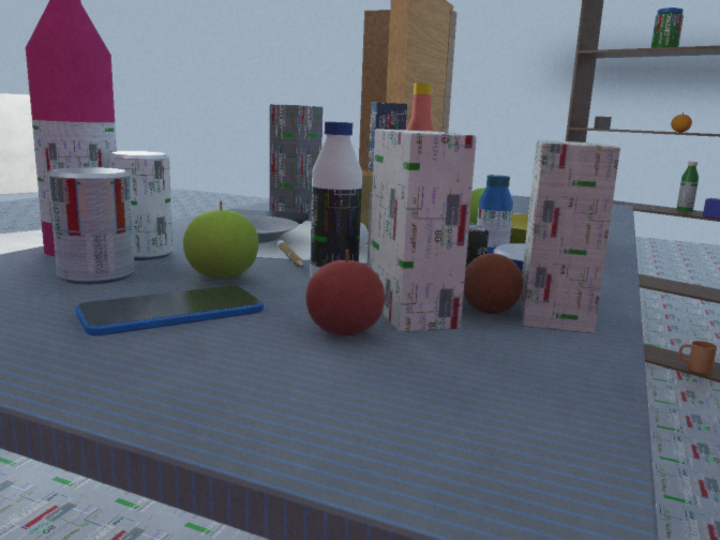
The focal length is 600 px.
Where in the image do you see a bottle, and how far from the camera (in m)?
(335, 198), 0.631 m

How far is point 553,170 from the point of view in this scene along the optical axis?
0.50 metres

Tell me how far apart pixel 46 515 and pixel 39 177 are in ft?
2.89

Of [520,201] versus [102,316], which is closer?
[102,316]

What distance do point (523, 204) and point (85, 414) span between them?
1166 mm

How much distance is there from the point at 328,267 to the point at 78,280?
0.28m

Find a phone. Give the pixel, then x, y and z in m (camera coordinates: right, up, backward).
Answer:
[165,310], at (-0.164, -0.034, -0.516)

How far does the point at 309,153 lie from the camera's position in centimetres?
108.3

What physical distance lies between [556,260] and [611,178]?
8.1cm

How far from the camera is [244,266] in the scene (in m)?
0.64

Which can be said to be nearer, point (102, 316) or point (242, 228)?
point (102, 316)

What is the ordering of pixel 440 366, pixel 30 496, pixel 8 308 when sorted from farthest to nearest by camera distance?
1. pixel 30 496
2. pixel 8 308
3. pixel 440 366

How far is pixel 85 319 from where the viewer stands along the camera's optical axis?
0.49 metres

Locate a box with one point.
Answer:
(294, 155)

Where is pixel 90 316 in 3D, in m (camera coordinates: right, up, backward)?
(-0.217, -0.038, -0.493)

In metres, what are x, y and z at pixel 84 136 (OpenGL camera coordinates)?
(-0.310, 0.150, -0.687)

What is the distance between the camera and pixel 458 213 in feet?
1.62

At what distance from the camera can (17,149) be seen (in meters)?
1.74

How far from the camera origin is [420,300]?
504 millimetres

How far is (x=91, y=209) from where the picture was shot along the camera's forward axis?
1.938ft
